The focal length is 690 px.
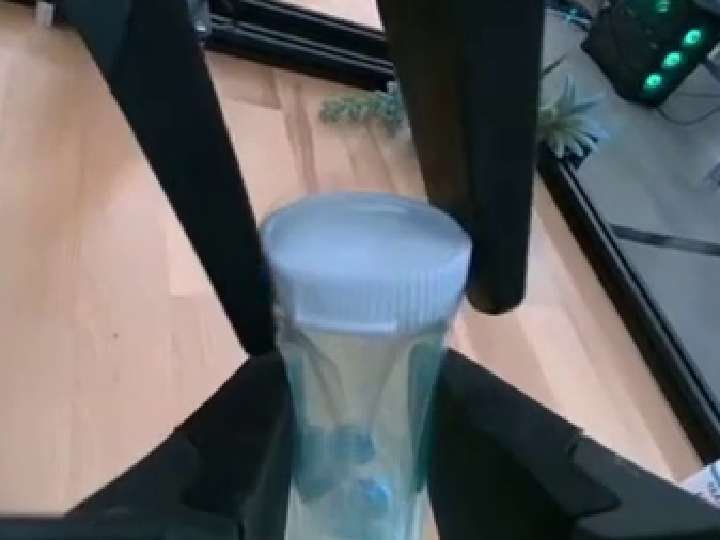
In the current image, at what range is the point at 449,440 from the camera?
9.2 cm

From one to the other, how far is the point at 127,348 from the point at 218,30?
0.292 metres

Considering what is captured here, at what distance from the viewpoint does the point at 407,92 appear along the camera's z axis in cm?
10.1

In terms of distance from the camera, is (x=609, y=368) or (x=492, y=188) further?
(x=609, y=368)

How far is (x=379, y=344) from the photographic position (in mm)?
84

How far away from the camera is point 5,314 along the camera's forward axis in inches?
11.94

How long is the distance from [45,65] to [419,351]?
1.409 ft

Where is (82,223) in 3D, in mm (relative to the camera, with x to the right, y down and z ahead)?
(-150, -25, 360)

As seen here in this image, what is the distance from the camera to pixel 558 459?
7.3 cm

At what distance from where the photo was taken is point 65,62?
442mm

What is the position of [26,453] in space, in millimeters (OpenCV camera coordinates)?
(-135, 74, 267)

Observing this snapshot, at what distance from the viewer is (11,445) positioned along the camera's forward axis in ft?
0.876

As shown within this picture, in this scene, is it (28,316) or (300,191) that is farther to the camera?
(300,191)

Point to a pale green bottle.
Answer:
[355, 434]

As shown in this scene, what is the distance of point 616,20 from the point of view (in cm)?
339.4

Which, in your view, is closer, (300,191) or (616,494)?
(616,494)

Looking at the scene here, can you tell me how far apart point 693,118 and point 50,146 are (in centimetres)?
380.2

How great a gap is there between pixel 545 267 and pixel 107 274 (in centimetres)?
32.3
